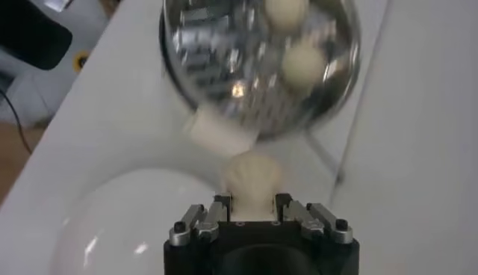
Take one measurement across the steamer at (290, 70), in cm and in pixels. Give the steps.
Real size ~ 28.2 cm
Edges: (167, 70), (358, 70)
Size in pixels = 358 - 167 = 191 px
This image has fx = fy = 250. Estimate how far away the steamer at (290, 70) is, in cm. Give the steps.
Distance = focal length * real size / size in pixels = 250 * 28.2 / 191 = 36.9 cm
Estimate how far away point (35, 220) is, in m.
0.39
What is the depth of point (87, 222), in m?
0.41
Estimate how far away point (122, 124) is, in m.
0.45
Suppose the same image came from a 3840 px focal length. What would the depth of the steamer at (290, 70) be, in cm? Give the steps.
Distance = focal length * real size / size in pixels = 3840 * 28.2 / 191 = 567.0 cm
